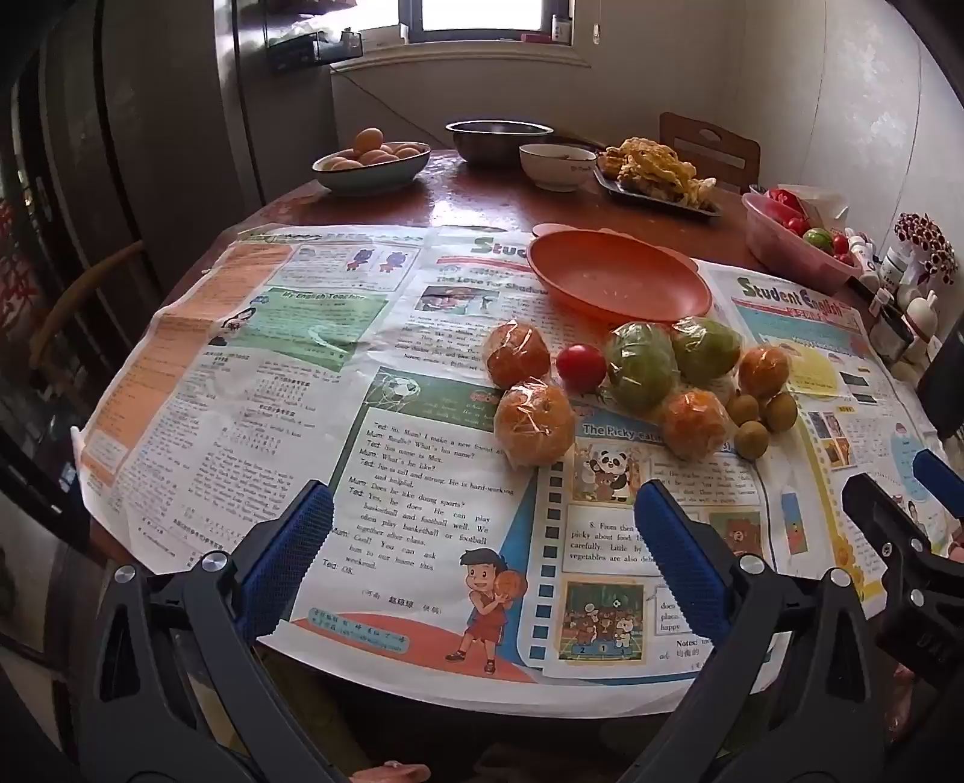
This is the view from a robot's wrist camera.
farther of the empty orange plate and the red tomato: The empty orange plate.
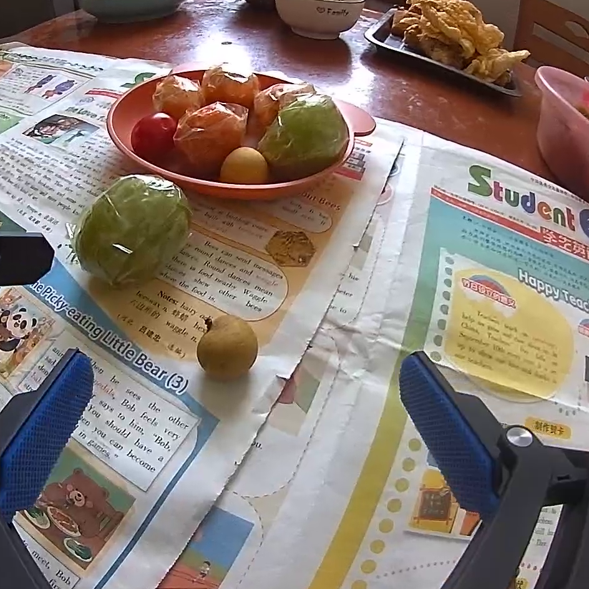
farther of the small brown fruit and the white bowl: The white bowl.
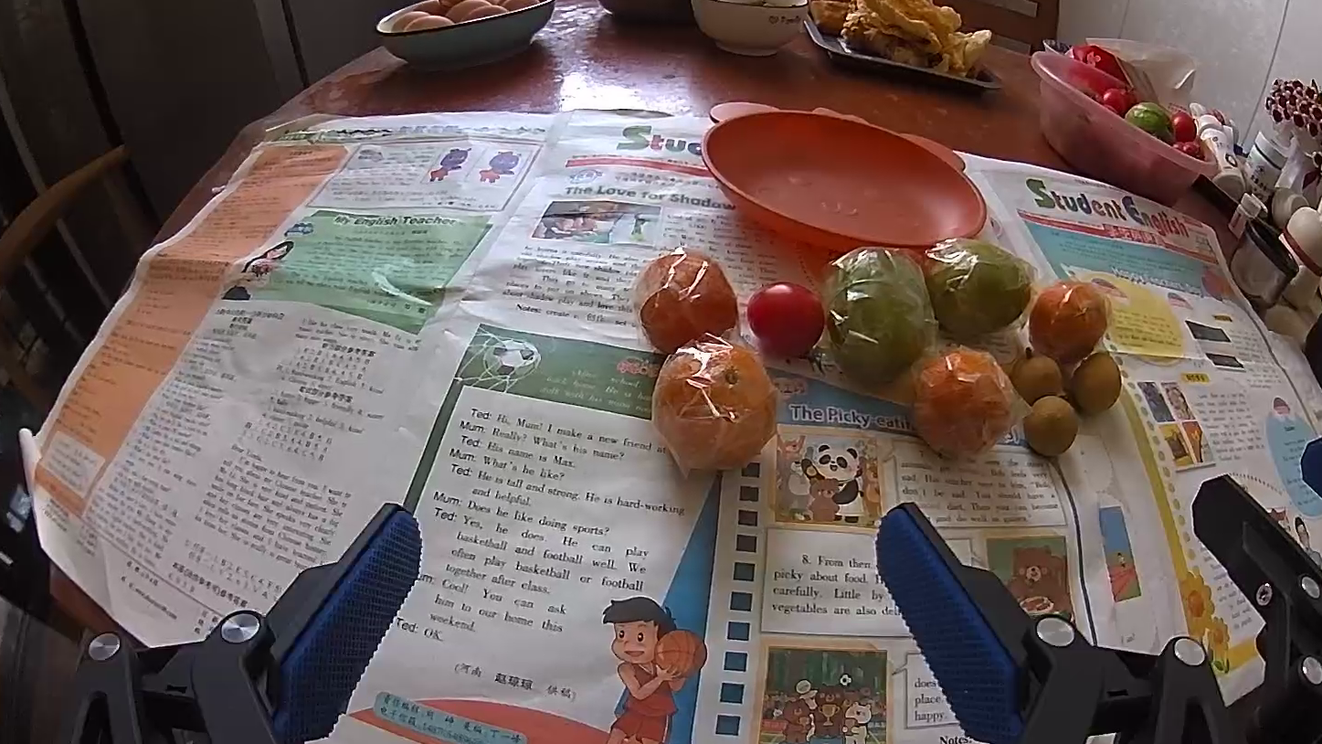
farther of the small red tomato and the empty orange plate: The empty orange plate.
